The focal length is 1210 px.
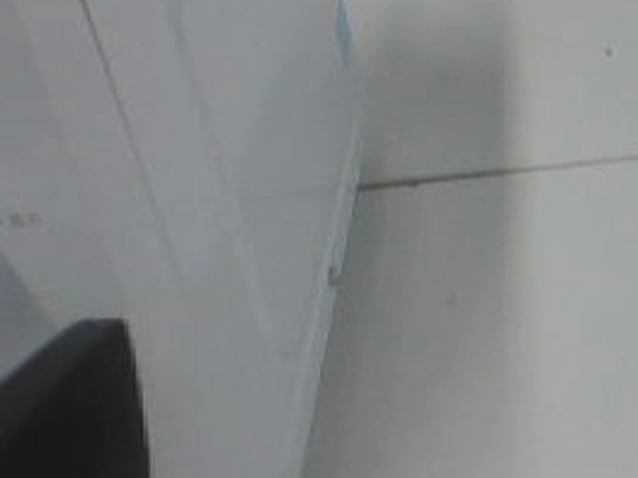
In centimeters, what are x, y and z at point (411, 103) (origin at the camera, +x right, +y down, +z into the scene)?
(4.4, -6.5, 57.9)

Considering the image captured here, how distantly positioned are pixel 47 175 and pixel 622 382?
0.224 meters

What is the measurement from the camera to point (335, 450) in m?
0.429

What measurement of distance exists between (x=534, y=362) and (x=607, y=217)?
3.24 inches

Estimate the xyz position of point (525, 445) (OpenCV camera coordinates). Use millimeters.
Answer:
(69, 68, 413)

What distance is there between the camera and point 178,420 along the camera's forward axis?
32.8 centimetres

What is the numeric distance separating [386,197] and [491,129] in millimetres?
62

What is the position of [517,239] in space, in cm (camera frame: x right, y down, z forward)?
(8.0, 0.1, 49.0)

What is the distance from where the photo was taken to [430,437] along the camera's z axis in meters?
0.425

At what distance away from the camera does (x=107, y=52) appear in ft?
0.950

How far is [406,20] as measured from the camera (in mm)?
642

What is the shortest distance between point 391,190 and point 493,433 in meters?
0.143

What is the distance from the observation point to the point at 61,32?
274 millimetres

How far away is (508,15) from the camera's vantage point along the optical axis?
62.6 cm

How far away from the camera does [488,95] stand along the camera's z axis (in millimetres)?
569

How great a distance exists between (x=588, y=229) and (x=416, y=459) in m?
0.126

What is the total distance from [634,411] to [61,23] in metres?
0.239

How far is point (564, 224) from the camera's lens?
0.490 metres
